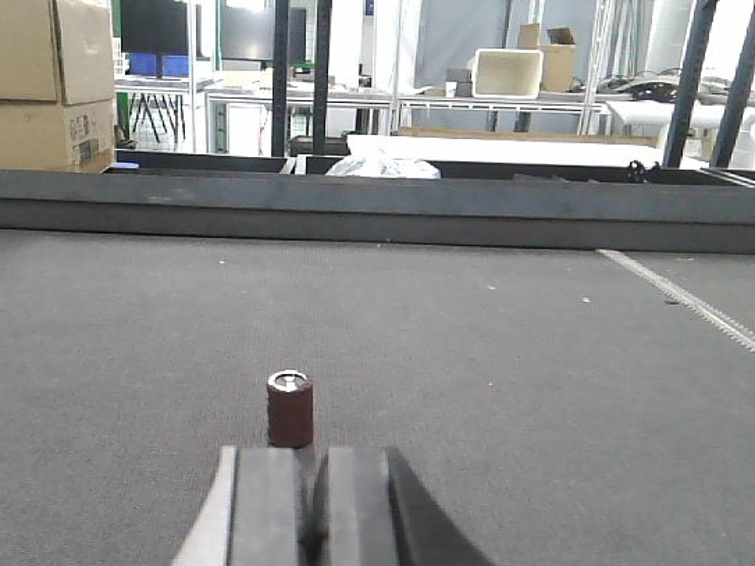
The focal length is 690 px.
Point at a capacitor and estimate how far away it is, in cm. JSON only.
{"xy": [289, 406], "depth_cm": 42.2}
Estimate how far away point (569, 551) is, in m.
0.36
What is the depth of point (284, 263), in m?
0.81
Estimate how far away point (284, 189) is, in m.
0.89
